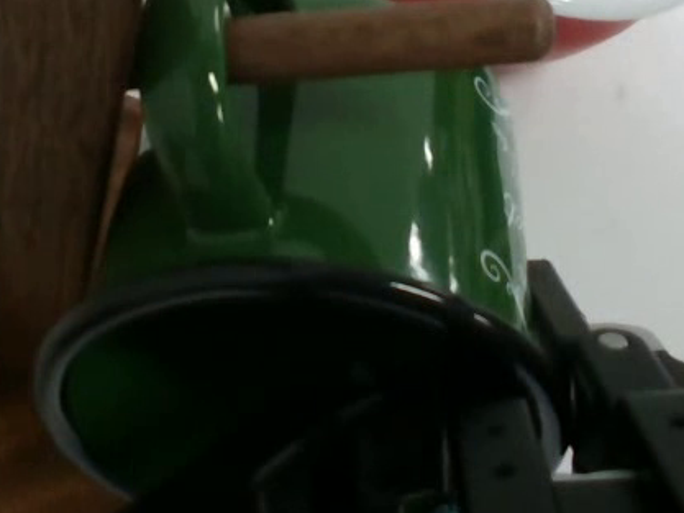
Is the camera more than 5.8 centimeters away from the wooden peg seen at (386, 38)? Yes
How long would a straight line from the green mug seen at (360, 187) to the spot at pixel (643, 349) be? 4.9 centimeters
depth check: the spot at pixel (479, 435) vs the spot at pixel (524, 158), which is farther The spot at pixel (524, 158)
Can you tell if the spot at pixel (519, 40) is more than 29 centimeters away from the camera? No
